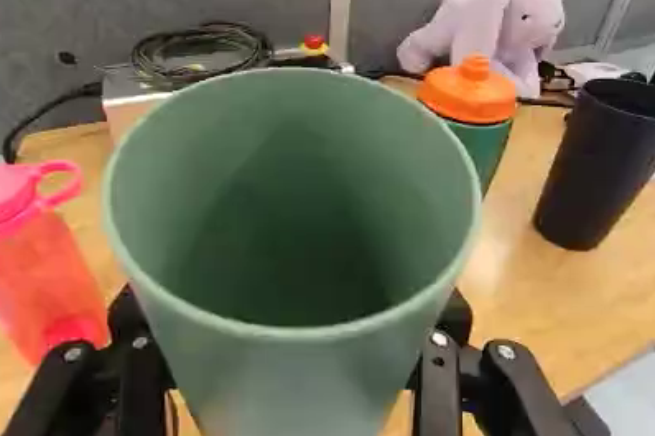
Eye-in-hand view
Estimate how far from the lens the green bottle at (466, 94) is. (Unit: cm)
28.3 cm.
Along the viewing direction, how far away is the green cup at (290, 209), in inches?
5.6 in.
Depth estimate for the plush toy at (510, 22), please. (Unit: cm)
64.5 cm.
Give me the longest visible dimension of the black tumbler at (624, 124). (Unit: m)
0.187 m.
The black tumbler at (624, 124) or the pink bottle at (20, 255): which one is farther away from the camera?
The black tumbler.
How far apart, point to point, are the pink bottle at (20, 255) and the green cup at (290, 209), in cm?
21.4 cm.
